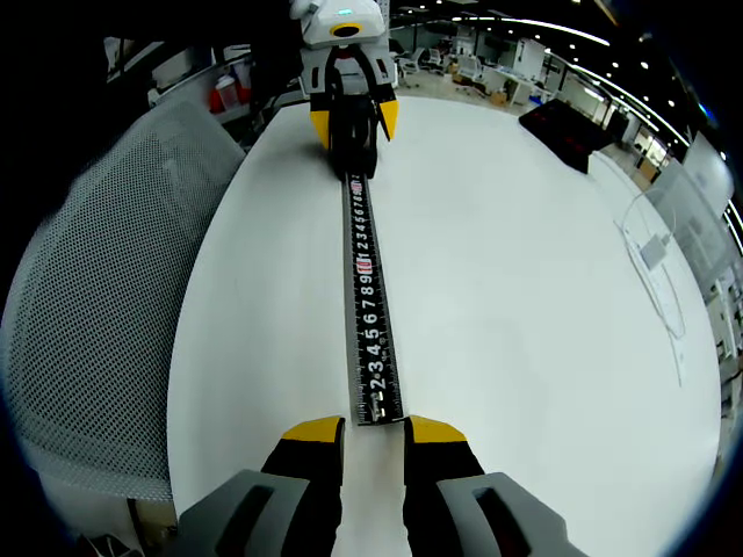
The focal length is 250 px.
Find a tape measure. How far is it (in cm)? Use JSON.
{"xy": [373, 364], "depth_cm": 14.1}
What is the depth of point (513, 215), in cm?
22.3
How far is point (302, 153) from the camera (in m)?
0.287
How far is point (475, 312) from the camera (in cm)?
16.6
